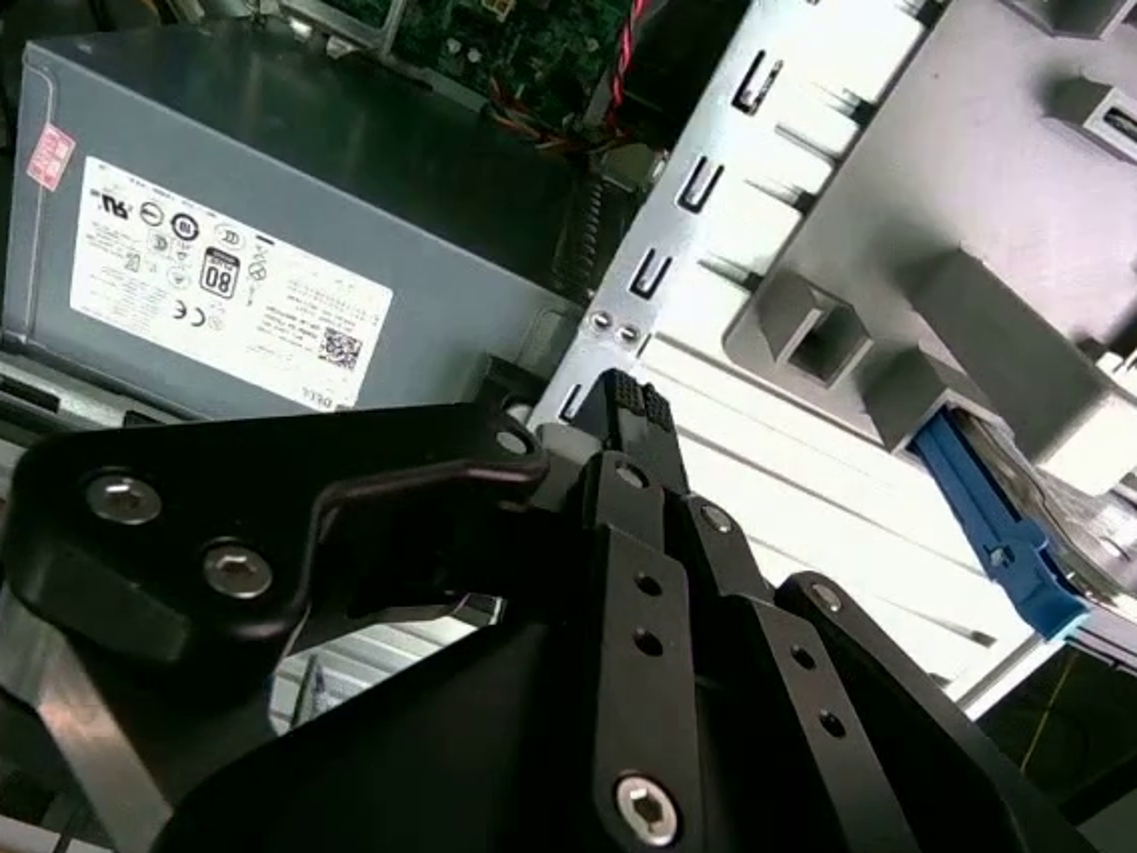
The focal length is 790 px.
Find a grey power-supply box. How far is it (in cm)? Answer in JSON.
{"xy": [245, 241], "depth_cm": 19.6}
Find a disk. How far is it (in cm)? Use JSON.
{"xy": [1007, 543], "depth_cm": 27.4}
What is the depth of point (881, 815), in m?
0.075
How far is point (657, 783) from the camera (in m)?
0.067
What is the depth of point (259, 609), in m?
0.069
